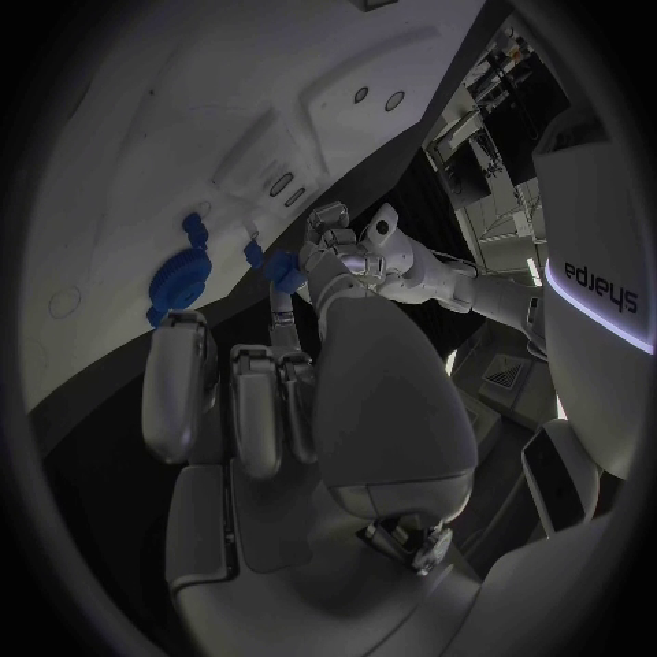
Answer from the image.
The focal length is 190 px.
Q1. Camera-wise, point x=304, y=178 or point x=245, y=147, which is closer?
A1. point x=245, y=147

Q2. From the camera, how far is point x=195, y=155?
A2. about 64 millimeters

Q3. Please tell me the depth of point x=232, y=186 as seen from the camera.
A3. about 97 millimeters

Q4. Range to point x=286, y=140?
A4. about 93 millimeters

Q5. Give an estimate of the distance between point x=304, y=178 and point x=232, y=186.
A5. about 79 millimeters

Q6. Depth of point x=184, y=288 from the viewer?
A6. about 124 millimeters

